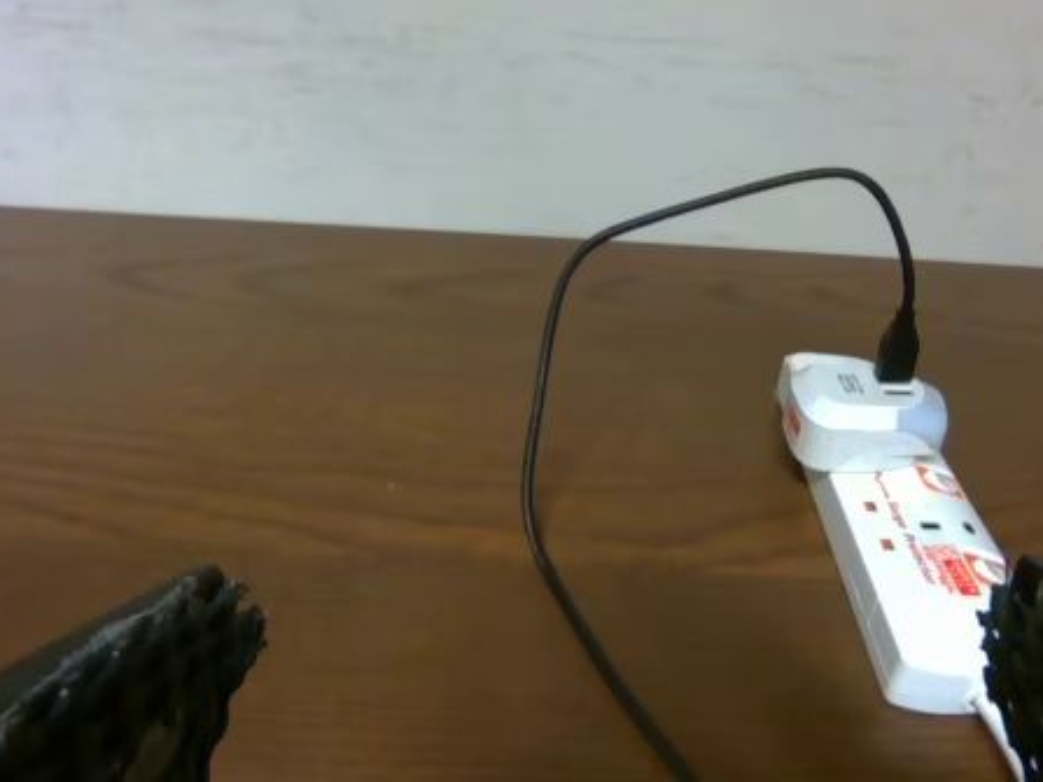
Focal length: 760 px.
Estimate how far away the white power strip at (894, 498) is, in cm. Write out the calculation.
Physical size ≈ 15.8 cm
Edge pixels: (840, 357), (976, 712)
Size in the image = √((976 - 840)² + (712 - 357)²) = 380 px
Distance from the camera = focal length × physical size / size in the image = 760 × 15.8 / 380 = 31.6 cm
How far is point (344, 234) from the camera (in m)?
0.59
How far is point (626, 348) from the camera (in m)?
0.47
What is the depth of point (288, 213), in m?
0.60
